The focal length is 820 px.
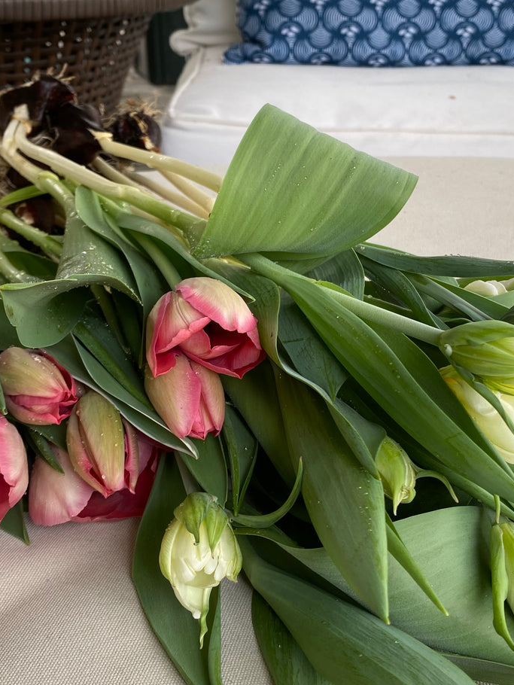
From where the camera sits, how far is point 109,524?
39 centimetres

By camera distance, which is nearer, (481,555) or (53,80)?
(481,555)

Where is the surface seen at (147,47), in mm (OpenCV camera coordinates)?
(-334, -904, 2515)

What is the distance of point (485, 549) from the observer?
30 cm

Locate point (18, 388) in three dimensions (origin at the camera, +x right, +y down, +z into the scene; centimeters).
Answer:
(-10, 2, 35)

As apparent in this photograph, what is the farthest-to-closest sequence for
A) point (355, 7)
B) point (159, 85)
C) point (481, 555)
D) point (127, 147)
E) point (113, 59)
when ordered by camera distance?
point (159, 85) > point (355, 7) > point (113, 59) > point (127, 147) > point (481, 555)

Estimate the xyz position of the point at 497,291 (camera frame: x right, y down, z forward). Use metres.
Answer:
(0.12, -0.03, 0.41)

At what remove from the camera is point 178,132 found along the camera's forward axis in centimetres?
140

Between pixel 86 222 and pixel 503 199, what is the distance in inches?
18.4

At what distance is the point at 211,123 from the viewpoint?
55.1 inches

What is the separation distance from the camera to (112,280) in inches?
12.8

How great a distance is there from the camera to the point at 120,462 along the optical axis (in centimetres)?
34

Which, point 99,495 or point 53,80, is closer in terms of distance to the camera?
point 99,495

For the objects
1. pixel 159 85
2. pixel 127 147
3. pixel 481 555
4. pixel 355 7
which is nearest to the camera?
pixel 481 555

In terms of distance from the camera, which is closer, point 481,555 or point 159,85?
point 481,555

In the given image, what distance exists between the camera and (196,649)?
311 millimetres

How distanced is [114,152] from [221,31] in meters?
1.44

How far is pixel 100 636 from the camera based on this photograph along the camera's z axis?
322 mm

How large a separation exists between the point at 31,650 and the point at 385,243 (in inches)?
16.8

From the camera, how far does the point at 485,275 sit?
0.38m

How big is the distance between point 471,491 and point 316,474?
56mm

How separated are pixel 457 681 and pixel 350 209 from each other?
0.19 metres
